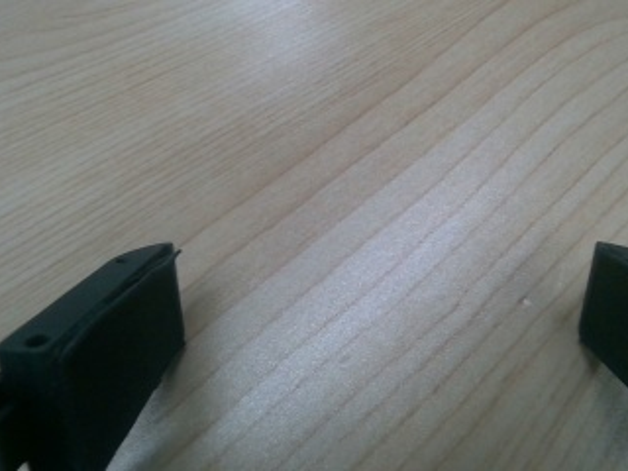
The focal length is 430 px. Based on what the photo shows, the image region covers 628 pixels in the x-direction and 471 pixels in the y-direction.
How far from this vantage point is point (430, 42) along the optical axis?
0.452ft

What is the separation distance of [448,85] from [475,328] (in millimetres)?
76

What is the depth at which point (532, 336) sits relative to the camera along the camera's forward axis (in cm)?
9.4

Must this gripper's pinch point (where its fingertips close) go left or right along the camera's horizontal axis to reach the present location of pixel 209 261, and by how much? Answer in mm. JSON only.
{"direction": "left", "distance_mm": 41}

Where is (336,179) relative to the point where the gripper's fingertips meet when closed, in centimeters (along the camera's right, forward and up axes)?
(-0.9, 0.3, 2.3)

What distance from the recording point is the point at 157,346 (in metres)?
0.079

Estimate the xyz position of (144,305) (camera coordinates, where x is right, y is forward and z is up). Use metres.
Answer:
(-0.029, 0.074, -0.012)

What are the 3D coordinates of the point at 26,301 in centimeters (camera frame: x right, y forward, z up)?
(-6.9, 10.5, -1.6)

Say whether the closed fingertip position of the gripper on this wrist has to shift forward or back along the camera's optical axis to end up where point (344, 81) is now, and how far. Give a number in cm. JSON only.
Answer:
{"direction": "forward", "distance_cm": 1.9}

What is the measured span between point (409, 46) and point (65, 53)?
4.44 inches

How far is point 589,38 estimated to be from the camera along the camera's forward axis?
0.135m

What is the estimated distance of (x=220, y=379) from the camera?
94 mm

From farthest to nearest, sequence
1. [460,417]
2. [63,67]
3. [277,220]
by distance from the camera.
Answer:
1. [63,67]
2. [277,220]
3. [460,417]

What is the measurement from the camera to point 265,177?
117 mm

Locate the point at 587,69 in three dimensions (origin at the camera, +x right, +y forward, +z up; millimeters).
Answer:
(86, 129, 52)

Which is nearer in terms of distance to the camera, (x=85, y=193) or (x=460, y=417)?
(x=460, y=417)

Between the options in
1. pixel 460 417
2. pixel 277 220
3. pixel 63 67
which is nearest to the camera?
pixel 460 417

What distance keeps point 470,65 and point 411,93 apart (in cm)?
2.3

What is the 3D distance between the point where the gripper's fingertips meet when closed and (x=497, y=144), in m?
0.050

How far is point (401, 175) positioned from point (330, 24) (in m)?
0.065

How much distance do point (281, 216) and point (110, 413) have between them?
0.060m

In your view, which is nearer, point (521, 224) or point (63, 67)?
point (521, 224)

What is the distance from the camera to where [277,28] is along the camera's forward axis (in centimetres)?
14.4

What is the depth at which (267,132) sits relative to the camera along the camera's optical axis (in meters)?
0.124

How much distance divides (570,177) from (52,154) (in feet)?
0.476

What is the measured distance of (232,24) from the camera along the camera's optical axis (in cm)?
14.6
